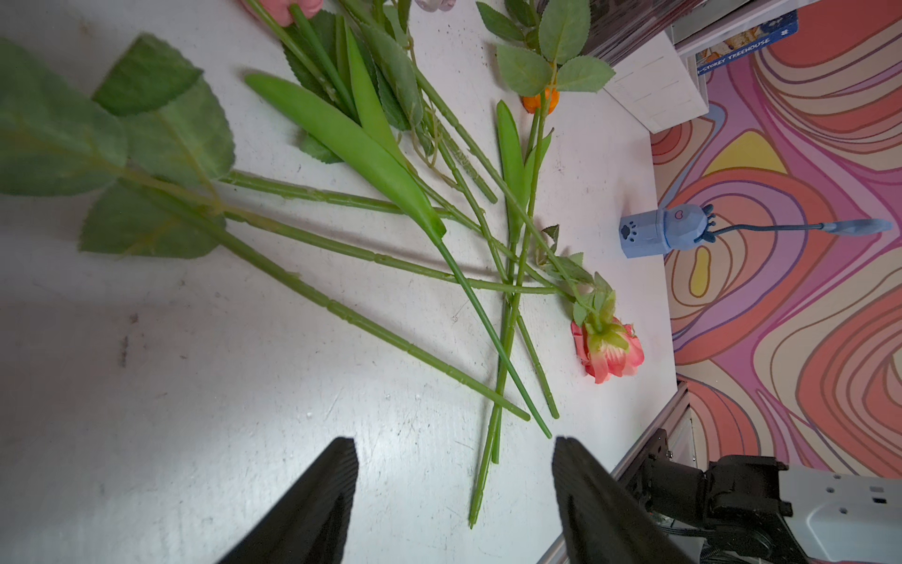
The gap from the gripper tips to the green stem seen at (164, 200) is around 119 millimetres.
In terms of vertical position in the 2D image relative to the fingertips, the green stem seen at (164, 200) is further up.
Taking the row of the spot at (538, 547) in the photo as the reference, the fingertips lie above it.
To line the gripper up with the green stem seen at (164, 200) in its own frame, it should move 94 millimetres to the left and 63 millimetres up.
